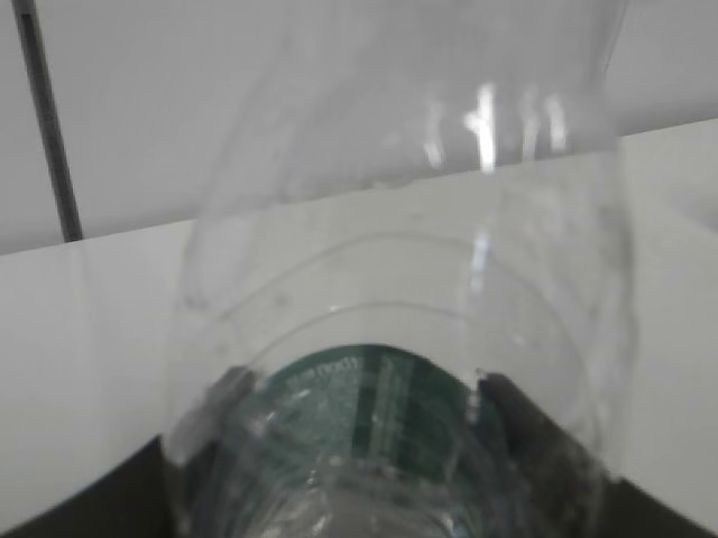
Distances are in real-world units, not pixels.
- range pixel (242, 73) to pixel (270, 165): 0.059 meters.
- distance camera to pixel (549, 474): 0.082 meters.
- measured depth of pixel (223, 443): 0.093 meters.
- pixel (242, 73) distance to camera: 0.323 meters.
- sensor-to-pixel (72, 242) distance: 0.293 meters.
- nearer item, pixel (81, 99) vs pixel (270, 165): Pixel (81, 99).
